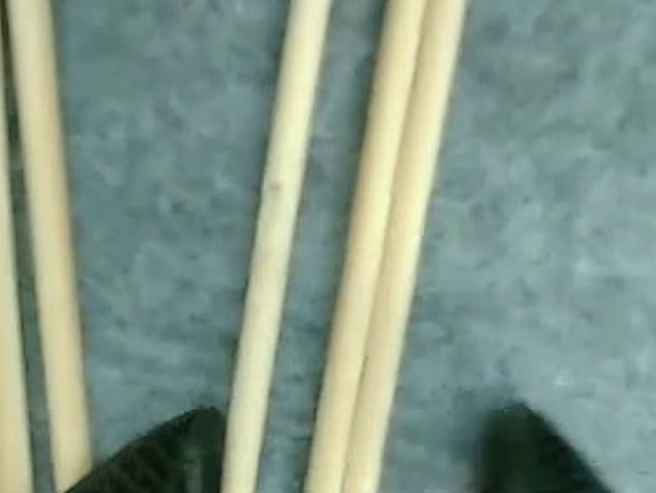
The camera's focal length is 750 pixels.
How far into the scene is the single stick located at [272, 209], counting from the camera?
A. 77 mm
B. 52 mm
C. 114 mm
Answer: C
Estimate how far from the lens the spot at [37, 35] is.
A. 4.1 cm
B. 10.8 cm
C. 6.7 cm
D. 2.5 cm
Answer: B
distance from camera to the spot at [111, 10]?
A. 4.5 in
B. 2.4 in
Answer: A
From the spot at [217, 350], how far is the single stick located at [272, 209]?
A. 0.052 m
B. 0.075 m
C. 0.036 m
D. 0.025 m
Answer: D
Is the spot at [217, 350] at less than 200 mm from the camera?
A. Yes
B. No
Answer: A
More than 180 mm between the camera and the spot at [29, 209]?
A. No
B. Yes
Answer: A
